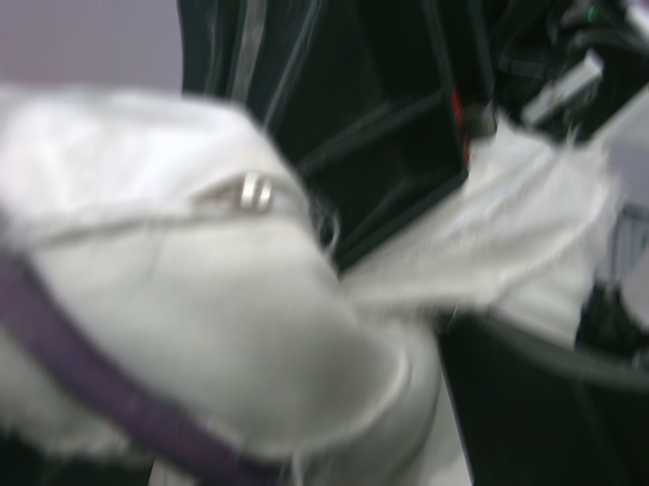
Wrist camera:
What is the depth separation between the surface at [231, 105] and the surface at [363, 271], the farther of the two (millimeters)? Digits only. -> 28
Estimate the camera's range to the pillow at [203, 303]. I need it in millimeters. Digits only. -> 59
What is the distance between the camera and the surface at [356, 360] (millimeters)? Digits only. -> 76
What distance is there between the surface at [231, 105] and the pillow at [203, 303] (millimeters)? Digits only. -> 36
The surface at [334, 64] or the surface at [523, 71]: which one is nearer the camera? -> surface at [334, 64]
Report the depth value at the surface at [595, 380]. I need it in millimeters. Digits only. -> 61
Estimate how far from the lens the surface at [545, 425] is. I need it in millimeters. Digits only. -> 72
